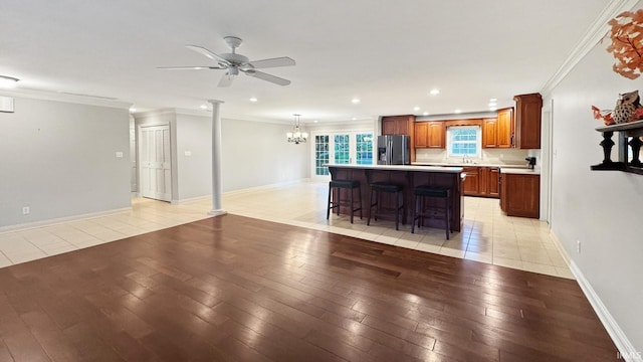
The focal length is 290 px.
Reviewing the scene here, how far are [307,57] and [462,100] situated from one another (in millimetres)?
4159

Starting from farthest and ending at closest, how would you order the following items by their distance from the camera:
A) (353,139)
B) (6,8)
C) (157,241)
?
1. (353,139)
2. (157,241)
3. (6,8)

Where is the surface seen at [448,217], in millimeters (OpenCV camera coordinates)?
(1953, 564, 4438)

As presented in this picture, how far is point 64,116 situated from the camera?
18.0ft

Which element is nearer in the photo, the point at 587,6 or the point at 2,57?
the point at 587,6

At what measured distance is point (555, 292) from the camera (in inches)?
107

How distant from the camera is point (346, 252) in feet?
12.5

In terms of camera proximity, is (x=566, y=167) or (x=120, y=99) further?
(x=120, y=99)

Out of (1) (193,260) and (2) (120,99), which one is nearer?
(1) (193,260)

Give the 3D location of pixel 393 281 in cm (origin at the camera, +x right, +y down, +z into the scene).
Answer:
(74, 103, 298)

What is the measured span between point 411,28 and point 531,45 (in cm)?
147

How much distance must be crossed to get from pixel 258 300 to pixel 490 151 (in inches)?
305

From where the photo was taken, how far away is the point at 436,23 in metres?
2.46

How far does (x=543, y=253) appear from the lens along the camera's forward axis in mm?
3672

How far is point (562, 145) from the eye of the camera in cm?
363

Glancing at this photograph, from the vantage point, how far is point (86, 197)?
585cm

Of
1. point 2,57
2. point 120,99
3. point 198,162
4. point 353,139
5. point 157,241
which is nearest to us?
point 2,57

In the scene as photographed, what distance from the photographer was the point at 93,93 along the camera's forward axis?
5223 mm

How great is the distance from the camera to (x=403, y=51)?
3.13m

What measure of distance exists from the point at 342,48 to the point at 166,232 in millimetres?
4045

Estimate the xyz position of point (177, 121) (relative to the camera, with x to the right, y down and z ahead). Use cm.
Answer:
(-363, -150, 726)

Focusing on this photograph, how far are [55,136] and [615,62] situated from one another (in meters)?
7.86

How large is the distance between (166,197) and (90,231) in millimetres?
2773
